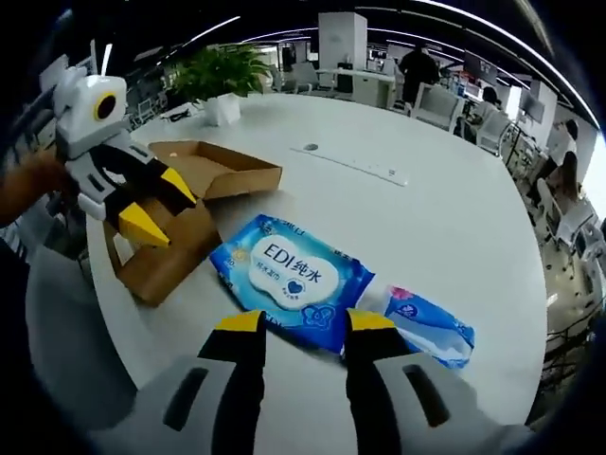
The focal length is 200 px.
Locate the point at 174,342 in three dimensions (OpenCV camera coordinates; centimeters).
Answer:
(-16.9, 15.4, 18.5)

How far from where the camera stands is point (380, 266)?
258 millimetres

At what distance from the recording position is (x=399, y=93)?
212.8cm

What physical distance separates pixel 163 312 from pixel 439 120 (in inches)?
90.49

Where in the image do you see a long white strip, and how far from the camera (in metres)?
(360,163), 0.434 metres

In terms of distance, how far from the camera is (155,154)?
0.36m

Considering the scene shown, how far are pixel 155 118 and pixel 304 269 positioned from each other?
6.041 ft

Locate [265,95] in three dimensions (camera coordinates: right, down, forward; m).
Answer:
(-0.241, -0.809, 1.048)

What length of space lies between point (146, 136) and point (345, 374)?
4.528 feet

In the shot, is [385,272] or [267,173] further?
[267,173]

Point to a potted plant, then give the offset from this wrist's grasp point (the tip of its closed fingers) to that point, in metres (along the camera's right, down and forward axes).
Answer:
[222, 71], offset (-0.306, -0.604, 0.389)

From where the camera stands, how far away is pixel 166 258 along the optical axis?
209mm

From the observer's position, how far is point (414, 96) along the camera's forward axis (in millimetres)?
1783

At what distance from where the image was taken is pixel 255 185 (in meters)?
0.30

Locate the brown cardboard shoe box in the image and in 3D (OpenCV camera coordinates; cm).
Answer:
(179, 243), at (-16.1, 2.4, 22.1)

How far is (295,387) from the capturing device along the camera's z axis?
0.16 m

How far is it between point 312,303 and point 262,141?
1.579 feet

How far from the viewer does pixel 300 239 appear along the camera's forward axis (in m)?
0.25

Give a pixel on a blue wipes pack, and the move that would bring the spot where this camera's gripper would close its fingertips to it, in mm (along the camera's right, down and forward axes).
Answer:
(294, 279), offset (-22, 5, 87)

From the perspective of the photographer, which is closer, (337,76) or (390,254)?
(390,254)

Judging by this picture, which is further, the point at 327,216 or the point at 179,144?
the point at 179,144
